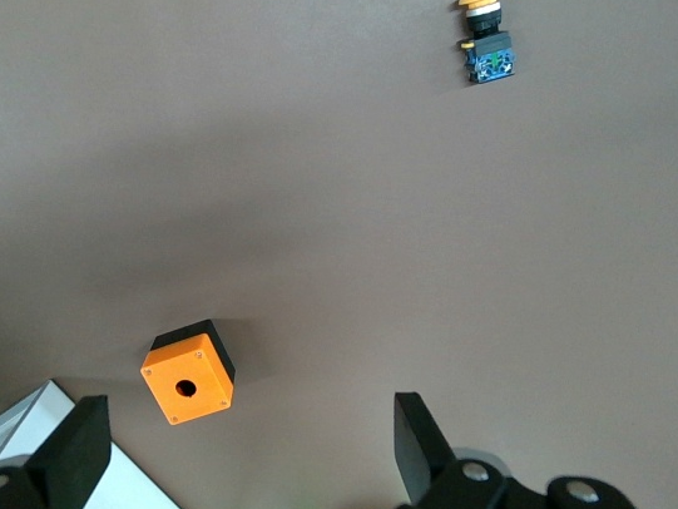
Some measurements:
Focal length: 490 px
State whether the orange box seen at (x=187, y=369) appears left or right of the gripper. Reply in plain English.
I'm going with left.
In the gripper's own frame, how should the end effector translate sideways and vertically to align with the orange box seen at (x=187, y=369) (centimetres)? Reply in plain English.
Shift 8.6cm left and 12.6cm down.
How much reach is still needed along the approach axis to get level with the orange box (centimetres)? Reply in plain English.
Around 32.6cm forward.
